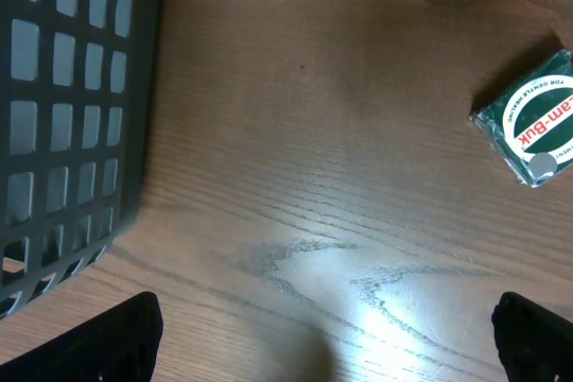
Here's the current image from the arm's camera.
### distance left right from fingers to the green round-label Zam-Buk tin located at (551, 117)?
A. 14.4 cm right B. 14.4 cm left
A

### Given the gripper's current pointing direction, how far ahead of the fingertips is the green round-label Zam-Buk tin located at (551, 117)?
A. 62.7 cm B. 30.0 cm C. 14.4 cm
C

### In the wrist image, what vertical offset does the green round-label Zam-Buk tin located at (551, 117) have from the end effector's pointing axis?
2.0 cm up

